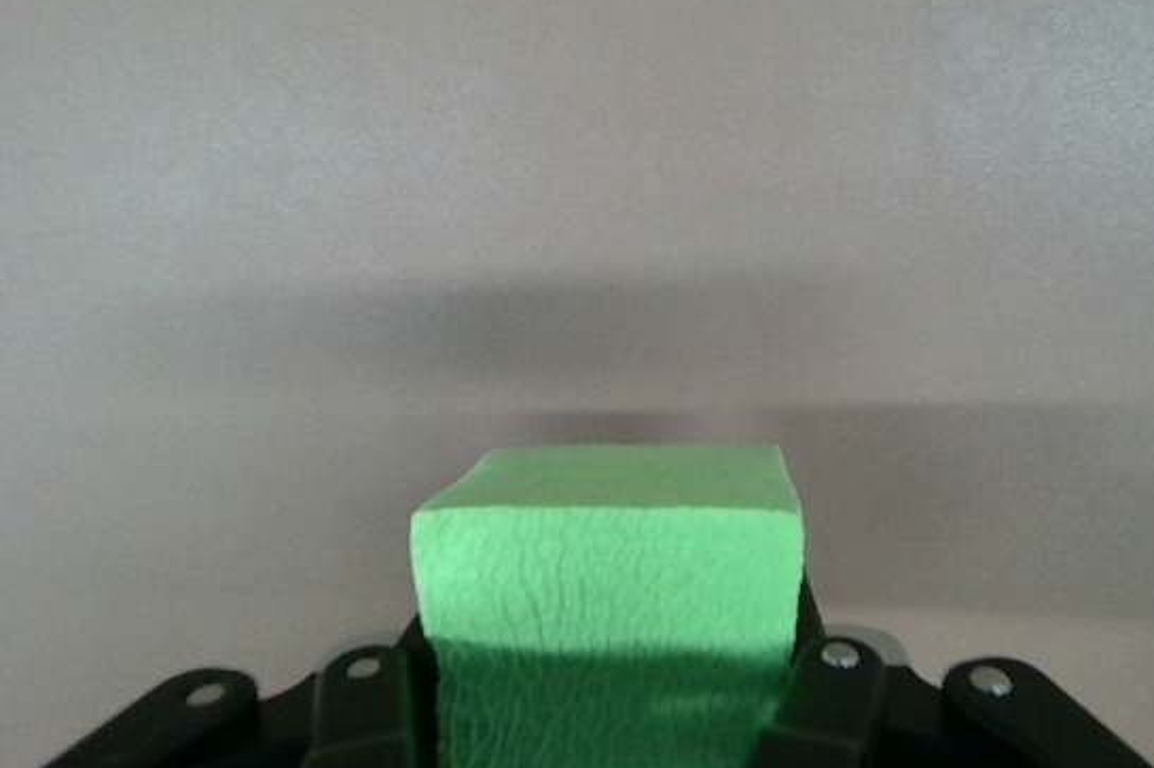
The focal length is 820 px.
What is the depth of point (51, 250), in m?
0.291
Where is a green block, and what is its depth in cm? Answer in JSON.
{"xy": [608, 587], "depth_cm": 11.8}
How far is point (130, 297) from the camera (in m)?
0.286
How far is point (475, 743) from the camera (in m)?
0.121
